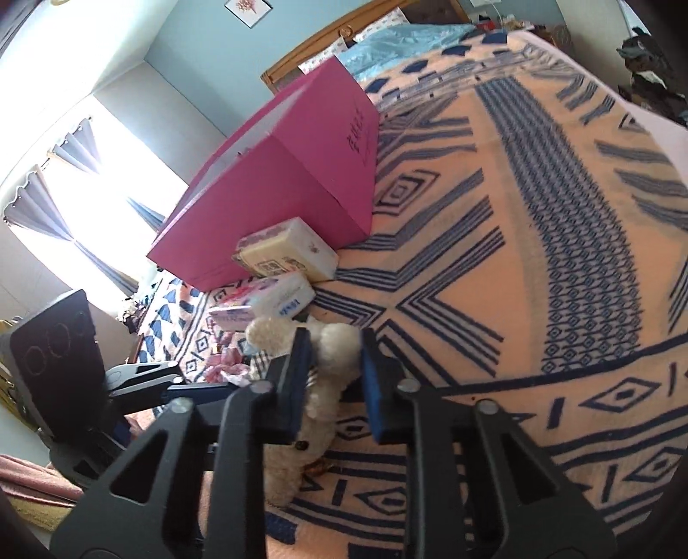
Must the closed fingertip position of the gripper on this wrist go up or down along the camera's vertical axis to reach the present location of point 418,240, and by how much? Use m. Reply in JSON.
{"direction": "up", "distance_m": 0.057}

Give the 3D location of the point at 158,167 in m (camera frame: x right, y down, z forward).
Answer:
(-1.745, -1.039, 2.069)

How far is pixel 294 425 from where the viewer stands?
0.07 metres

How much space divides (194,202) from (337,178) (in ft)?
0.38

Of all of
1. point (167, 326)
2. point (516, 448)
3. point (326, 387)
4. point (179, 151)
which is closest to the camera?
point (516, 448)

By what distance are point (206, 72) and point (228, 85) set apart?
317 mm

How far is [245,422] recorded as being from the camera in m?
0.06

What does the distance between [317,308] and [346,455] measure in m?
0.11

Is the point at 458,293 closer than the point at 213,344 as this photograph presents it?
Yes

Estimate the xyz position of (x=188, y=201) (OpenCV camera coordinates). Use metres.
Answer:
(-0.233, -0.113, 0.369)

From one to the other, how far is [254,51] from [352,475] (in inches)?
105.51

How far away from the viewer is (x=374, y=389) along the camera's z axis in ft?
0.27

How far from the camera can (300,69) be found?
64.89 inches

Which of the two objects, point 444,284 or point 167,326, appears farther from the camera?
point 167,326

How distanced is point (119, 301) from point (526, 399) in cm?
268.2

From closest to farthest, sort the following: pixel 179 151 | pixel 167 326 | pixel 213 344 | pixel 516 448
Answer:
pixel 516 448 < pixel 213 344 < pixel 167 326 < pixel 179 151

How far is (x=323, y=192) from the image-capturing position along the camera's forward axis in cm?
16.7

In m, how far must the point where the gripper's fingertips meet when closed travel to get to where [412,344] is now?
0.04

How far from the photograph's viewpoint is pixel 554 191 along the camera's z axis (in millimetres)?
114

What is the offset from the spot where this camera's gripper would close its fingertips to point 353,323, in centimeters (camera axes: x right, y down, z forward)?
(1.1, -0.4, 3.8)

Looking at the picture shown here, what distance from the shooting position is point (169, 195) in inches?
89.40

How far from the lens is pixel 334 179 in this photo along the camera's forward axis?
17.6 centimetres

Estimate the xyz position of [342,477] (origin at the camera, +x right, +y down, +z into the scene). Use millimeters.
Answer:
(4, 107, 108)

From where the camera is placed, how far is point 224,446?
5.2 centimetres

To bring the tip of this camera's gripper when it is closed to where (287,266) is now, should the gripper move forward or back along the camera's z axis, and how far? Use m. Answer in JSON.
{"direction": "forward", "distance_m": 0.063}

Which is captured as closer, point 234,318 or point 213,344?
point 234,318

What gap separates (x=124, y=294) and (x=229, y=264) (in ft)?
7.96
